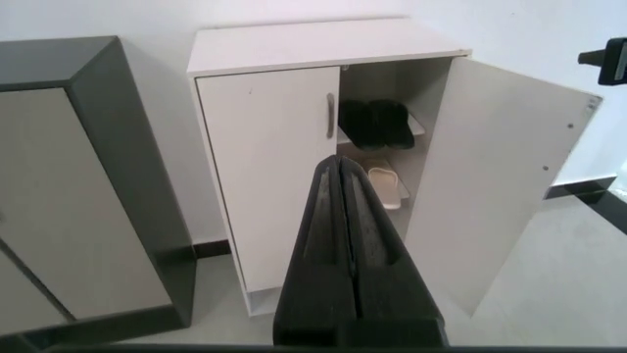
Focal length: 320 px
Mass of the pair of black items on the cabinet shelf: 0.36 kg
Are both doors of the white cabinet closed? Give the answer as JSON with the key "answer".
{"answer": "no"}

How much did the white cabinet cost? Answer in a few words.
Can't tell from the photo

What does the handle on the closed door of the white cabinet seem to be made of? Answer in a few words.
Probably metal

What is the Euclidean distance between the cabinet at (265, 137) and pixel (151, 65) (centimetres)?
36.6 cm

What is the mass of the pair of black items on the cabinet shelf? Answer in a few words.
0.36 kg

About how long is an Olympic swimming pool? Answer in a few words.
50 metres

